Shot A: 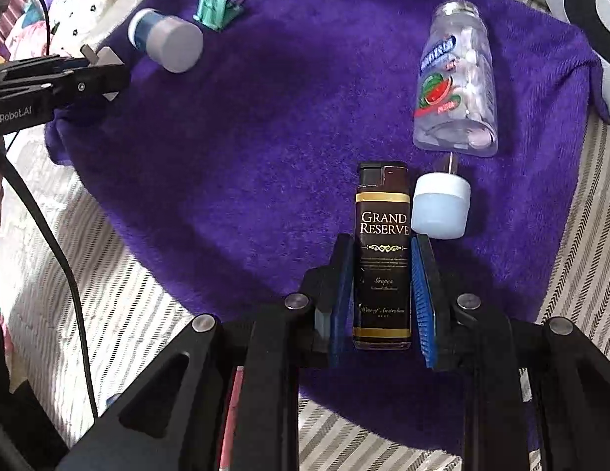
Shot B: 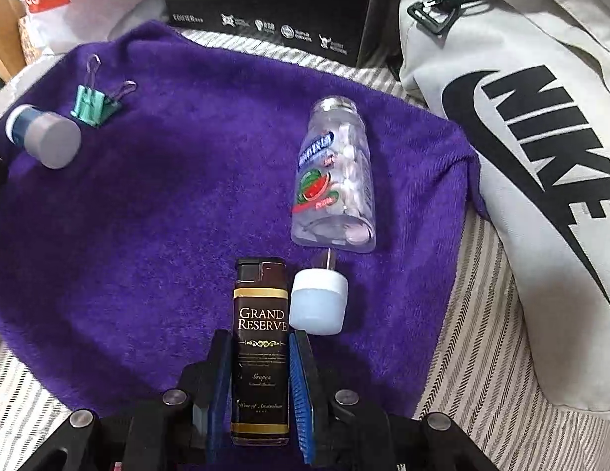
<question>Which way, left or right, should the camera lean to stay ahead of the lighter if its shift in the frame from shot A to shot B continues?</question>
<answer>left</answer>
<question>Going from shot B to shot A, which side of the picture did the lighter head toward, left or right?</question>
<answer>right</answer>
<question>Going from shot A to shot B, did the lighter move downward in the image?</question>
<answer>yes</answer>
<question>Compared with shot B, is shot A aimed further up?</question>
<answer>no</answer>
